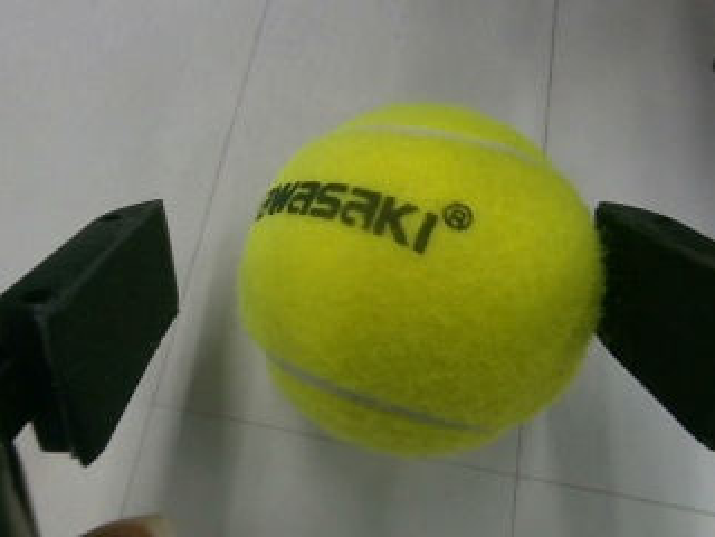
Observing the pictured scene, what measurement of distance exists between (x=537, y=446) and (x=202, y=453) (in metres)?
0.085

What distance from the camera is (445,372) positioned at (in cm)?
6.9

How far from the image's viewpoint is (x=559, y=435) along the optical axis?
0.424 feet

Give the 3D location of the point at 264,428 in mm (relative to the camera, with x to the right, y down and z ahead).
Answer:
(-23, 39, 119)

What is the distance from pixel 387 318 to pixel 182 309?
0.244ft

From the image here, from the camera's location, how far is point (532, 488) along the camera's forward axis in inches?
4.89

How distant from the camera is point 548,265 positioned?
0.072m

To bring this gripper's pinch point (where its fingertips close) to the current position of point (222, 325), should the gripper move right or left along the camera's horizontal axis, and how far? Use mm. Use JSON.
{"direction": "left", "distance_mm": 37}

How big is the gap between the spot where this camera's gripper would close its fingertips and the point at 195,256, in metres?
0.049

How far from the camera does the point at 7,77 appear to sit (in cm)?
13.3

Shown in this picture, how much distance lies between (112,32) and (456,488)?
16.1 cm

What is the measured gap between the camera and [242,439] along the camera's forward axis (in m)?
0.117

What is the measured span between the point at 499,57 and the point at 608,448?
124mm

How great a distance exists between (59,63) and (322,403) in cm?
12.8

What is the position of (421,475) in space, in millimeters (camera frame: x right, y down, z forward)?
(16, 52, 121)

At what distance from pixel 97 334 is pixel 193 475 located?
60mm

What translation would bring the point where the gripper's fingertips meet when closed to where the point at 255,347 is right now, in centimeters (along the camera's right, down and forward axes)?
(-2.8, 2.5, 1.6)

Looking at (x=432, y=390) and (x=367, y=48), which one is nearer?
(x=432, y=390)

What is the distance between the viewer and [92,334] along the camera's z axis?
0.067m

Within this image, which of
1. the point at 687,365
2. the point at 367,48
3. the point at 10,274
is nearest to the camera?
the point at 687,365

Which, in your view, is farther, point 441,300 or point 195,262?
point 195,262

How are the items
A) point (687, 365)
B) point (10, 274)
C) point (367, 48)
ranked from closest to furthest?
point (687, 365) → point (10, 274) → point (367, 48)

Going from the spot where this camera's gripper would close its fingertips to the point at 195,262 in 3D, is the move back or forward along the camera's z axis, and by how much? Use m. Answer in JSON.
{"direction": "forward", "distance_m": 0.019}

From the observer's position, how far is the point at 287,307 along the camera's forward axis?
0.247ft

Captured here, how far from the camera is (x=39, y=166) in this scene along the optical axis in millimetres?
128

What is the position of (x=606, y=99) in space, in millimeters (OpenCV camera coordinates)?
(83, -56, 163)

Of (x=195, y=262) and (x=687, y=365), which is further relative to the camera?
(x=195, y=262)
